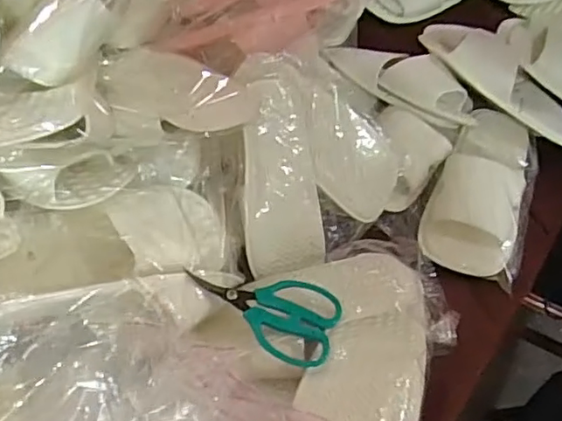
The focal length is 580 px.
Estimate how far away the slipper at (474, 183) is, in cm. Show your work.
Edge pixels: (515, 121), (451, 271)
Real size across the view ≈ 20.8 cm
Apparent size = √((515 − 451)² + (271 − 121)²) = 163 px
Distance from the camera = focal length × real size ÷ apparent size = 580 × 20.8 ÷ 163 = 74.0 cm
